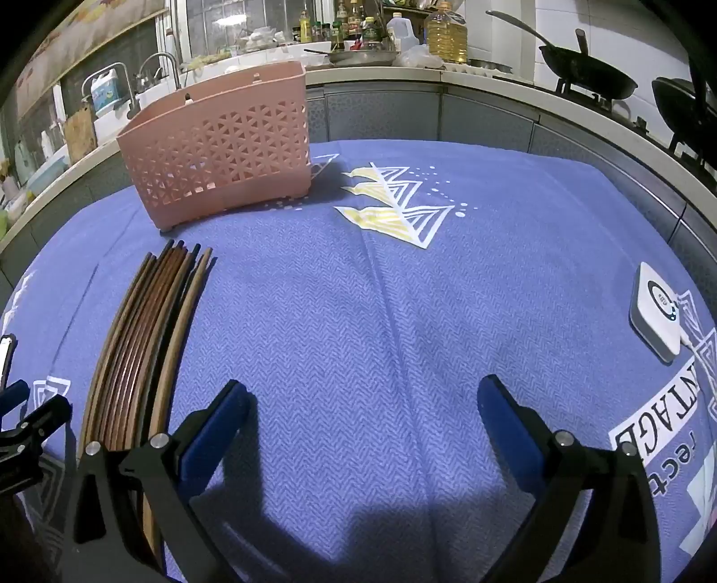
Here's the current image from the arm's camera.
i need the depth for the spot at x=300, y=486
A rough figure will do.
0.09 metres
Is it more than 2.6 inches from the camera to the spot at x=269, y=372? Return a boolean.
true
